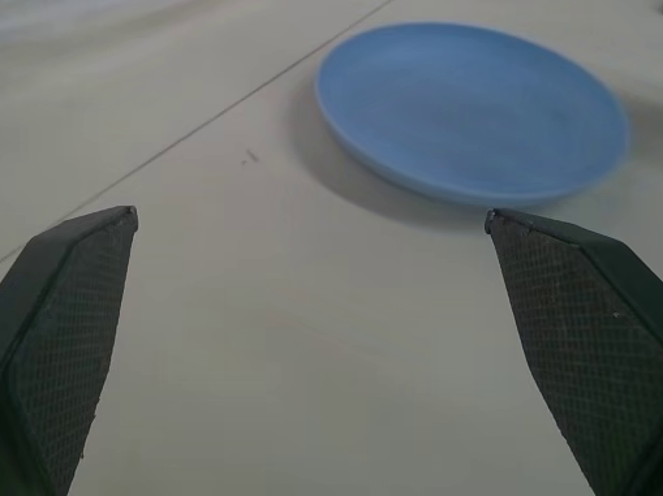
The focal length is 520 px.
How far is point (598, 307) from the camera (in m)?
0.07
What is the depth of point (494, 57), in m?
0.37
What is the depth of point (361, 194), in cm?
28.1
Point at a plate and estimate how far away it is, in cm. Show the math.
Pixel: (464, 138)
Edge pixels: (318, 77), (626, 154)
Span in the image = sqrt((626 - 318)^2 + (154 - 77)^2) = 317 px
Actual span: about 17.9 cm
Distance from the camera = focal length * actual span / span in the image = 520 * 17.9 / 317 = 29.4 cm
